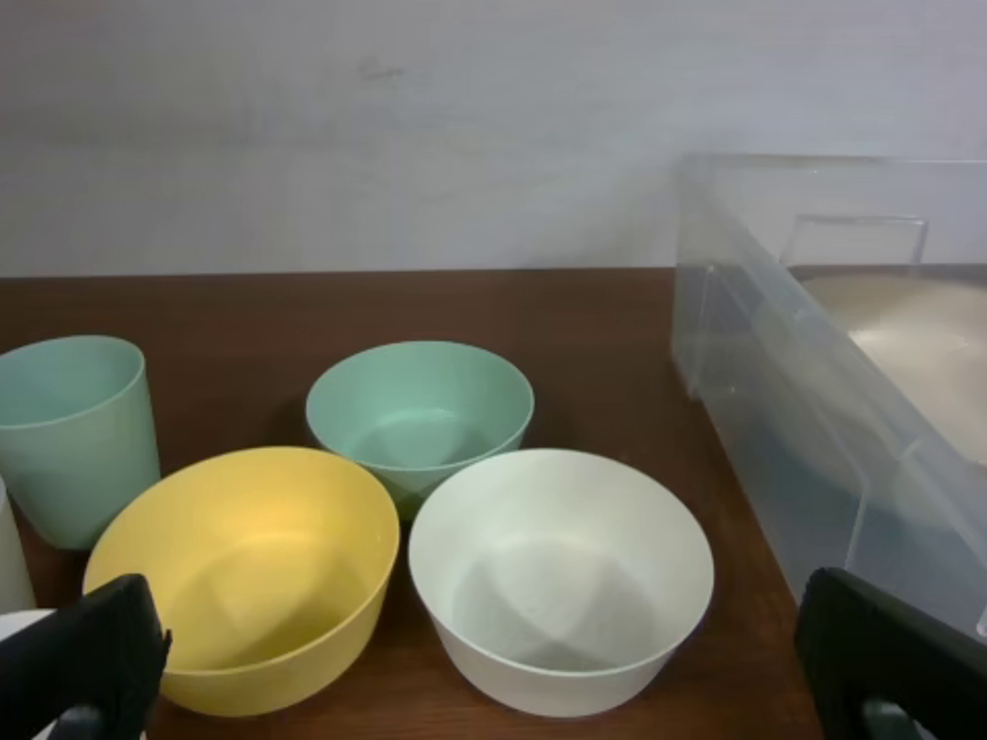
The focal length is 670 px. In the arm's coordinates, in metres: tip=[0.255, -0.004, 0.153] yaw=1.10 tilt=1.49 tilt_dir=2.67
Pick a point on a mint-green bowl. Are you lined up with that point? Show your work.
Mint-green bowl: at (424, 403)
Spot straight below the gripper: below the picture
Error right in the picture: about -0.036 m
Error up in the picture: about 0.282 m
Picture right, in the arm's axes = (cos(yaw), sin(yaw)) = (cos(1.10), sin(1.10)) = (0.454, 0.891)
Picture up, in the arm's axes = (-sin(yaw), cos(yaw)) = (-0.891, 0.454)
Move = error right * picture right + error up * picture up = -0.036 * (0.454, 0.891) + 0.282 * (-0.891, 0.454) = (-0.268, 0.096) m
Goal = tip + move = (0.255, -0.004) + (-0.268, 0.096) = (-0.013, 0.092) m
Distance to move = sqrt((-0.268)^2 + 0.096^2) = 0.285 m
Lined up (within 0.02 m)? 0.285 >= 0.02, so no
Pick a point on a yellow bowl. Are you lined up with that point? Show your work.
Yellow bowl: at (260, 535)
Spot straight below the gripper: below the picture
Error right in the picture: about -0.106 m
Error up in the picture: about 0.171 m
Picture right, in the arm's axes = (cos(yaw), sin(yaw)) = (cos(1.10), sin(1.10)) = (0.454, 0.891)
Picture up, in the arm's axes = (-sin(yaw), cos(yaw)) = (-0.891, 0.454)
Move = error right * picture right + error up * picture up = -0.106 * (0.454, 0.891) + 0.171 * (-0.891, 0.454) = (-0.200, -0.017) m
Goal = tip + move = (0.255, -0.004) + (-0.200, -0.017) = (0.055, -0.021) m
Distance to move = sqrt((-0.200)^2 + (-0.017)^2) = 0.201 m
Lined up (within 0.02 m)? 0.201 >= 0.02, so no
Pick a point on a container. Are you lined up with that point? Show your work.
Container: at (560, 564)
Spot straight below the gripper: below the picture
Error right in the picture: about 0.038 m
Error up in the picture: about 0.159 m
Picture right, in the arm's axes = (cos(yaw), sin(yaw)) = (cos(1.10), sin(1.10)) = (0.454, 0.891)
Picture up, in the arm's axes = (-sin(yaw), cos(yaw)) = (-0.891, 0.454)
Move = error right * picture right + error up * picture up = 0.038 * (0.454, 0.891) + 0.159 * (-0.891, 0.454) = (-0.124, 0.106) m
Goal = tip + move = (0.255, -0.004) + (-0.124, 0.106) = (0.131, 0.102) m
Distance to move = sqrt((-0.124)^2 + 0.106^2) = 0.163 m
Lined up (within 0.02 m)? 0.163 >= 0.02, so no
